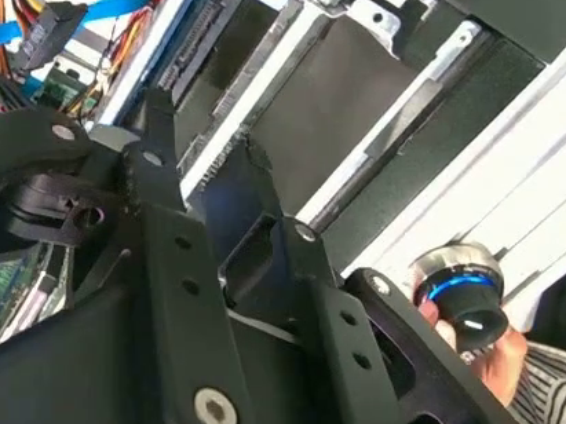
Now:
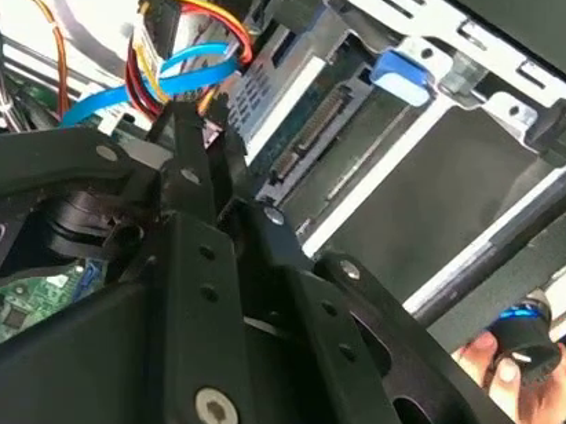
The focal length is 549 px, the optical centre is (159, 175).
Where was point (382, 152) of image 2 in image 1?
[259, 64]
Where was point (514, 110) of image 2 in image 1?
[377, 18]
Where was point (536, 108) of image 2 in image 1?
[394, 12]
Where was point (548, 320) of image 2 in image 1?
[500, 288]
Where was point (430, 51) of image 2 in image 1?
out of view
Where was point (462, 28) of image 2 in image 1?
out of view
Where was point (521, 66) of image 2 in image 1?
out of view
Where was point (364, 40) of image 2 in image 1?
out of view
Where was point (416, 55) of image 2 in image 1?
out of view
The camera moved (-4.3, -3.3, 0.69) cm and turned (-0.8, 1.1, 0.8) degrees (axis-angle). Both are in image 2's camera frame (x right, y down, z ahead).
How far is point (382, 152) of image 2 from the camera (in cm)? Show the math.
Match in image 1: (259, 64)
Lens distortion: small
With the camera's turn undone = (259, 64) rotated by (0.8, -1.1, -0.8) degrees = (247, 55)
Disparity in x = 247 - 382 = -135 px
Pixels from centre = 247 - 159 = 88 px
Depth = (focal length * move right - pixels from centre * move ahead) / disparity = (549 * (-4.3) - 88 * 0.69) / (-135) = (-2360.7 - 60.72) / (-135) = -2421.42 / (-135) = 17.9 cm
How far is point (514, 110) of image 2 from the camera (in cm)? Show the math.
Match in image 1: (377, 18)
Lens distortion: small
With the camera's turn undone = (377, 18) rotated by (0.8, -1.1, -0.8) degrees = (364, 8)
Disparity in x = 364 - 514 = -150 px
Pixels from centre = 364 - 159 = 205 px
Depth = (focal length * move right - pixels from centre * move ahead) / disparity = (549 * (-4.3) - 205 * 0.69) / (-150) = (-2360.7 - 141.45) / (-150) = -2502.15 / (-150) = 16.7 cm
